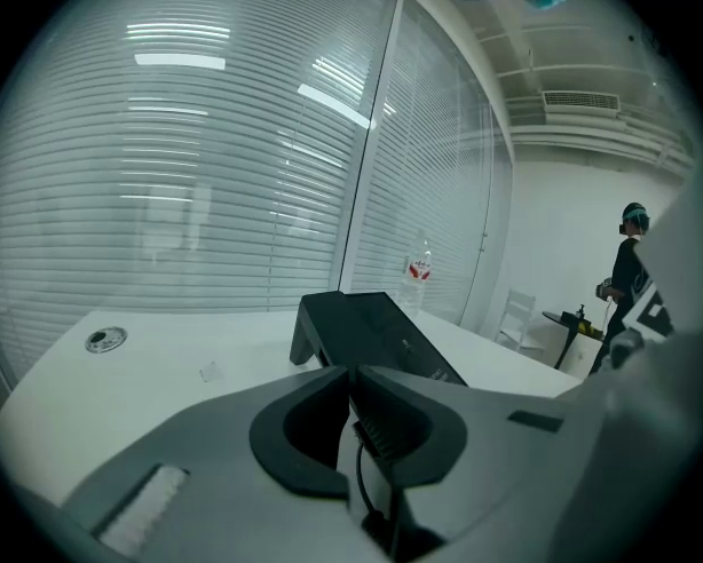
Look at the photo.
Camera distance of the surface at <263, 270>?
A) 113.0 centimeters B) 62.0 centimeters C) 34.0 centimeters
C)
From the camera's point of view, is the surface at <431, 193> or the surface at <297, 228> farther away?
A) the surface at <297, 228> B) the surface at <431, 193>
B)
What's the range from the camera to the surface at <215, 166>?
A) 65.5 centimeters B) 38.6 centimeters C) 22.8 centimeters
C)
Which lies at the greater depth: the surface at <424, 331> or the surface at <187, 261>?
A) the surface at <424, 331> B) the surface at <187, 261>
A)
20 centimeters: is the surface at <236, 234> farther than that from the camera?
A) Yes B) No
A)
